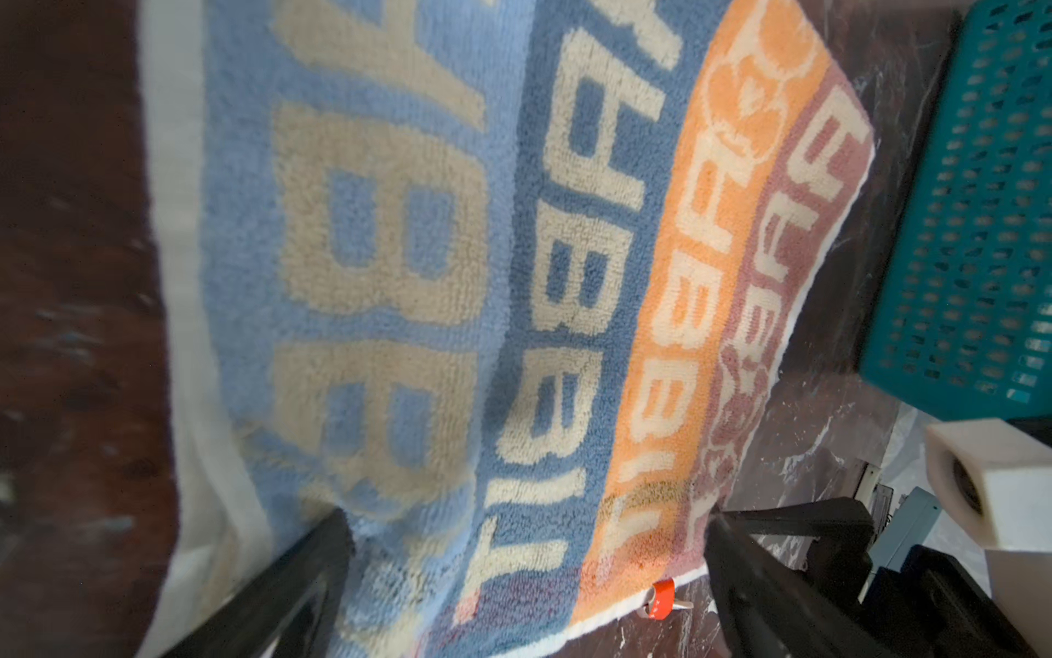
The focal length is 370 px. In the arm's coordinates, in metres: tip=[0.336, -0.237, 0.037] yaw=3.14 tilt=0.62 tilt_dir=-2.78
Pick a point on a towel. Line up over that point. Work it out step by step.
Towel: at (498, 215)
Spot straight below the gripper: (479, 490)
Gap right in the image ≈ 0.008 m
Gap up in the image ≈ 0.075 m
Image right, in the arm's axes = (cos(yaw), sin(yaw)) = (cos(3.14), sin(3.14)) = (-1.000, 0.002)
Image up, in the arm's axes = (-sin(yaw), cos(yaw)) = (-0.002, -1.000)
Move = gap right * image right + gap up * image up = 0.008 * (-1.000, 0.002) + 0.075 * (-0.002, -1.000) = (-0.008, -0.075) m
New position = tip + move = (0.336, -0.237) + (-0.008, -0.075) = (0.328, -0.312) m
Distance to move = sqrt((-0.008)^2 + (-0.075)^2) = 0.075 m
Lined up to begin with (within 0.02 m)? 0.075 >= 0.02, so no
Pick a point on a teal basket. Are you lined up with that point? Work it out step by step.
Teal basket: at (959, 348)
Spot straight below the gripper: (479, 490)
Gap right in the image ≈ 0.353 m
Gap up in the image ≈ -0.008 m (as if seen from straight overhead; perspective puts the point's pixel above the landing spot)
Image right, in the arm's axes = (cos(yaw), sin(yaw)) = (cos(3.14), sin(3.14)) = (-1.000, 0.002)
Image up, in the arm's axes = (-sin(yaw), cos(yaw)) = (-0.002, -1.000)
Move = gap right * image right + gap up * image up = 0.353 * (-1.000, 0.002) + (-0.008) * (-0.002, -1.000) = (-0.353, 0.009) m
New position = tip + move = (0.336, -0.237) + (-0.353, 0.009) = (-0.017, -0.228) m
Distance to move = sqrt((-0.353)^2 + 0.009^2) = 0.353 m
Lined up (within 0.02 m)? 0.353 >= 0.02, so no
